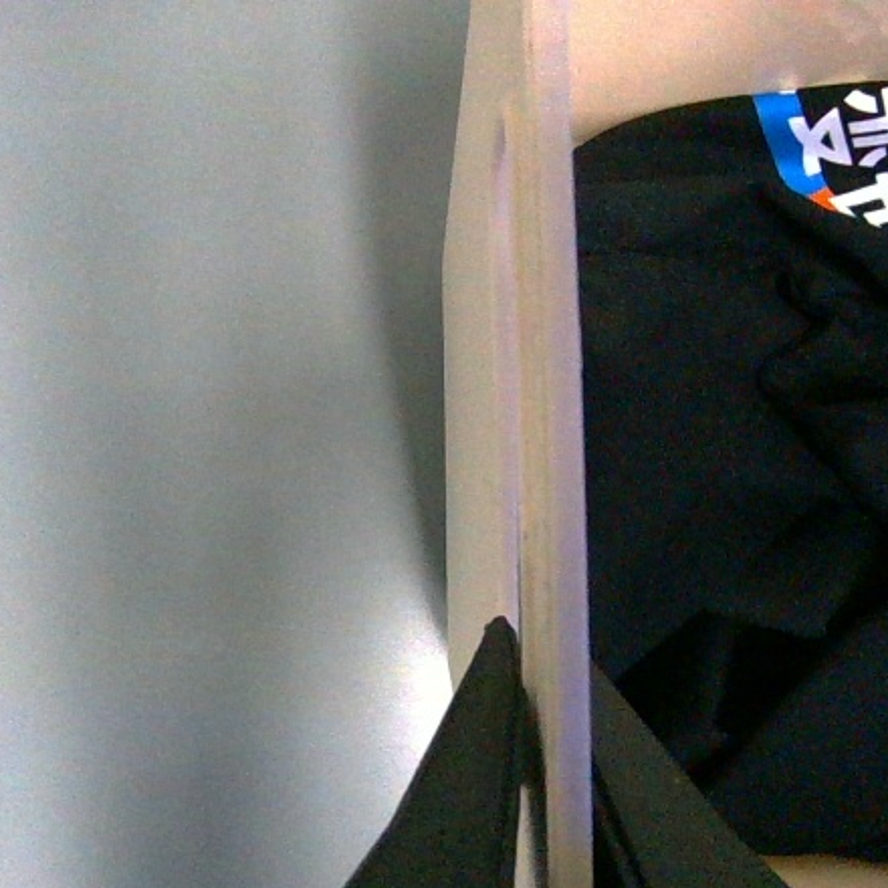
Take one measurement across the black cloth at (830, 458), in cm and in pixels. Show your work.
Real size: about 20.4 cm
Edges: (830, 89), (830, 850)
Size in the image = 850 - 89 = 761 px
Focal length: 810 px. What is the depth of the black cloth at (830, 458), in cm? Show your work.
Distance = focal length * real size / size in the image = 810 * 20.4 / 761 = 21.7 cm
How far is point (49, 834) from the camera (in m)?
0.251
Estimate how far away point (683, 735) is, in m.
0.215
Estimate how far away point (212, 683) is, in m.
0.254
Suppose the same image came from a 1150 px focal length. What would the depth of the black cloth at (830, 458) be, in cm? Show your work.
Distance = focal length * real size / size in the image = 1150 * 20.4 / 761 = 30.8 cm
